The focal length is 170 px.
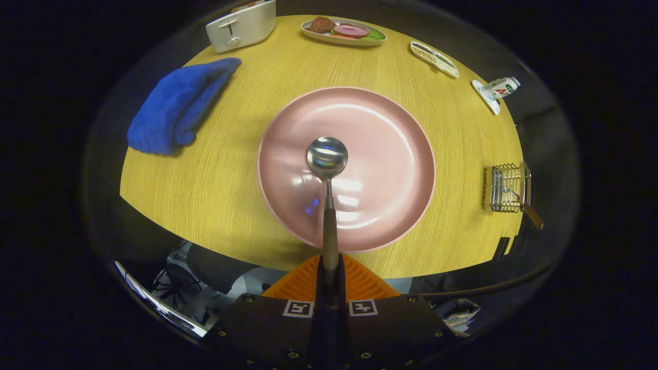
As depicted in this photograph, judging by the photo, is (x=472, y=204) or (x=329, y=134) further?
(x=472, y=204)

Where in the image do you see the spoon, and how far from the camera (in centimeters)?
(327,156), 17.2 centimeters

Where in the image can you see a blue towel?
(177, 108)

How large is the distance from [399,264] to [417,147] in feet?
0.620

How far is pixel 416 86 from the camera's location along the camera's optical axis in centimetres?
22.9

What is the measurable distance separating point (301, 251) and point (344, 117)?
0.194 m

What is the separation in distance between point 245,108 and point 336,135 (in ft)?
0.455

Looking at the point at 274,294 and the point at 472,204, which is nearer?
the point at 274,294

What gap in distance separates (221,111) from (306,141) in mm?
150

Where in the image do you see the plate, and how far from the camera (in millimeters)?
(390,154), 198 millimeters

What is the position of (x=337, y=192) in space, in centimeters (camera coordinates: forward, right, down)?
(18.5, 0.4, 0.7)

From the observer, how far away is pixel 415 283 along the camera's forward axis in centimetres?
114.1

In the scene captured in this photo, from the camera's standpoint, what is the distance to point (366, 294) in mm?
78

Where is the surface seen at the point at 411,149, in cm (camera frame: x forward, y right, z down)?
(19.9, 10.4, -5.8)

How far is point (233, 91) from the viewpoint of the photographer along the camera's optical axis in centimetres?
17.8

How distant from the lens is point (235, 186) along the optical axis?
6.87 inches

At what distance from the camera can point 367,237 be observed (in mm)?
181

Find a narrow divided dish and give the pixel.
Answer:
(434, 59)

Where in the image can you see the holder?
(506, 188)

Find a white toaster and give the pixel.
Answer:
(240, 25)

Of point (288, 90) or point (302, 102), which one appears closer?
point (302, 102)

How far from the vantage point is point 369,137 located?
0.195m

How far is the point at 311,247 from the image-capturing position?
0.595 feet
